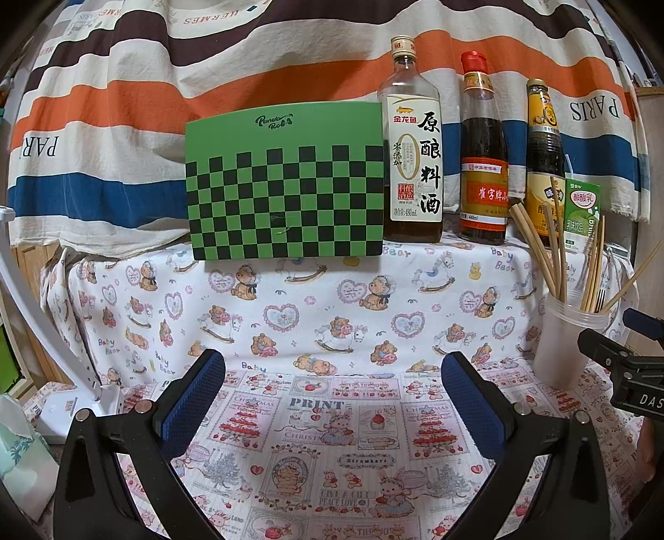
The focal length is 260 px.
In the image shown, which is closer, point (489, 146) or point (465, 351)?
point (489, 146)

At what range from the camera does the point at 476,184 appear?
25.3 cm

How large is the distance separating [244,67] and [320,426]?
386mm

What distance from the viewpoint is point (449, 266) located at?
241 mm

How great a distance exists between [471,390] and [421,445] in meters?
0.146

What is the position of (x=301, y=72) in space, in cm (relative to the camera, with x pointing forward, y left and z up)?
(24.9, 3.7, 24.6)

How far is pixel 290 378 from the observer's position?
0.270 meters

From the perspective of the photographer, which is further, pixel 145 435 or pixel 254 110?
pixel 254 110

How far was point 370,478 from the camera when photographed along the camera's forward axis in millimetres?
144

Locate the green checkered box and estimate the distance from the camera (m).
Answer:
(286, 182), 0.197 m

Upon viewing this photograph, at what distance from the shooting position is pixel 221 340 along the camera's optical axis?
0.871 feet

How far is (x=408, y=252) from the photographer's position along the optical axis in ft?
0.783

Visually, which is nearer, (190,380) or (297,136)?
(190,380)

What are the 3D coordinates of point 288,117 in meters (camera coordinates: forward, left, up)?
(0.179, 0.035, 0.123)

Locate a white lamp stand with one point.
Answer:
[59,348]

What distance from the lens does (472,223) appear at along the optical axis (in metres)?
0.269

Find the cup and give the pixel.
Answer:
[562,337]

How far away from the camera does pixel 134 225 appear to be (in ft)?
0.858

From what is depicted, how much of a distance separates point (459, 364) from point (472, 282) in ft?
0.609

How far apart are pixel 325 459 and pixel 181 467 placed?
122mm
